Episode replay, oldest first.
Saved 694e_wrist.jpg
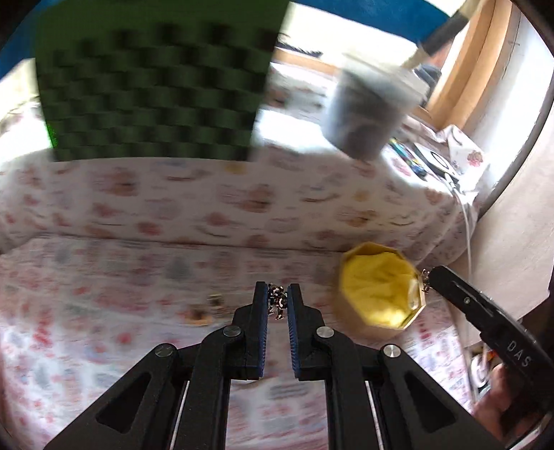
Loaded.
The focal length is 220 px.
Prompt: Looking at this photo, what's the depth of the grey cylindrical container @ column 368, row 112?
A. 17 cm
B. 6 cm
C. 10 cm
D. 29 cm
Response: A

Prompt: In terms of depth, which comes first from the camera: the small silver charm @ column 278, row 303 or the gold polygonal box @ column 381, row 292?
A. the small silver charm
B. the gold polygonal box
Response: A

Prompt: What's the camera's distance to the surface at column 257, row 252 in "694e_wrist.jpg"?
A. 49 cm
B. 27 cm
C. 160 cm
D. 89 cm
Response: B

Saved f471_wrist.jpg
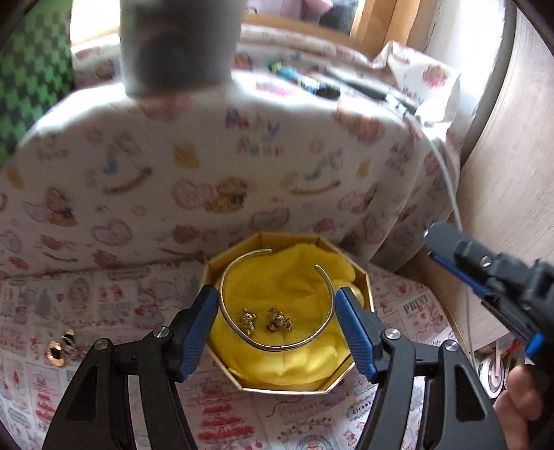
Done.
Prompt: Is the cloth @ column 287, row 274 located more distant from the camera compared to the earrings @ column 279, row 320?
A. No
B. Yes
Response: B

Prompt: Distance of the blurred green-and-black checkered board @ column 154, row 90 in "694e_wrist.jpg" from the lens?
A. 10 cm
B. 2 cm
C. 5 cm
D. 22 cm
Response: A

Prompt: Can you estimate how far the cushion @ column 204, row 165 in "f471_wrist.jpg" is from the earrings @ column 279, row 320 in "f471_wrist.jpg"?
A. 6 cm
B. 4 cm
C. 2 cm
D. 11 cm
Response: D

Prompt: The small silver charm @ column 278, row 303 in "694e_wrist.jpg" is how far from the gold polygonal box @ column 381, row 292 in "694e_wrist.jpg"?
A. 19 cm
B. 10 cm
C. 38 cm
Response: A

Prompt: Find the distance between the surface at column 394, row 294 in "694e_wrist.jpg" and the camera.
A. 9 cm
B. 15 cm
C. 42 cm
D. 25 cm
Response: D

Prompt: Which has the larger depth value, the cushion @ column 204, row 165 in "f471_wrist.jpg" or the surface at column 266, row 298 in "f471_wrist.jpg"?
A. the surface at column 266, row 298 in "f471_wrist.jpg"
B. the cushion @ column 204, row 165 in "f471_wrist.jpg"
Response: A

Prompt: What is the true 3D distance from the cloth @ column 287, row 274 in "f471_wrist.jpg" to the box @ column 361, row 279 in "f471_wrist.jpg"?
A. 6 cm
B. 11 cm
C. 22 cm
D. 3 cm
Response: A

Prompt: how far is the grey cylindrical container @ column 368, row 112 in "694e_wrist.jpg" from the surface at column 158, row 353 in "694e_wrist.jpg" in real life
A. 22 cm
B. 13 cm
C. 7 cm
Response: A

